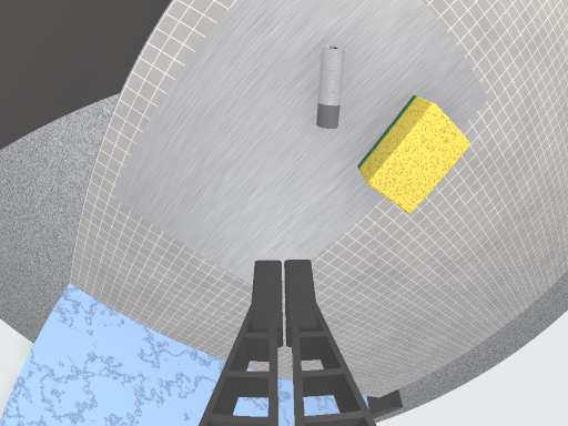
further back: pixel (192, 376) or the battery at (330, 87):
Pixel (192, 376).
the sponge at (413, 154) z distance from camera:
7.9 inches.
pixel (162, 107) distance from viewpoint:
8.4 inches.
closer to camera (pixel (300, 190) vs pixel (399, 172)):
Pixel (399, 172).
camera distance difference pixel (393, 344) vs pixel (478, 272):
3.9 inches.
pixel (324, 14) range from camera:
6.8 inches.
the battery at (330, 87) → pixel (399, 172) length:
3.5 inches.
